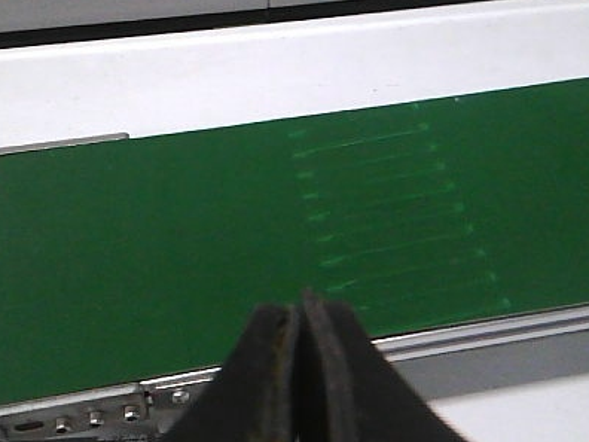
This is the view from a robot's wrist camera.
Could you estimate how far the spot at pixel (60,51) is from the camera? Maybe 565mm.
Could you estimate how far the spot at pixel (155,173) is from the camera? Maybe 392mm.
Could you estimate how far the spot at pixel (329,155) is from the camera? Maybe 399mm.
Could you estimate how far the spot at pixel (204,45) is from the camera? Maybe 569mm.
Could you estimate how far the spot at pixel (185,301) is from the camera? Maybe 342mm.
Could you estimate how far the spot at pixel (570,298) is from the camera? Maybe 342mm.
